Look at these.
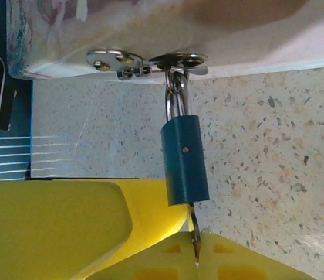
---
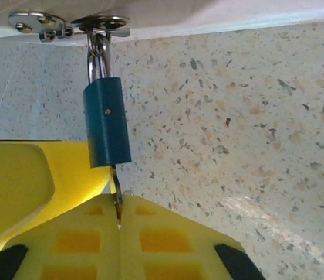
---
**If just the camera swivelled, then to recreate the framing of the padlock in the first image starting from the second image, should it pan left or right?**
Left.

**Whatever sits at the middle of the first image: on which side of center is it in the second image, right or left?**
Left.

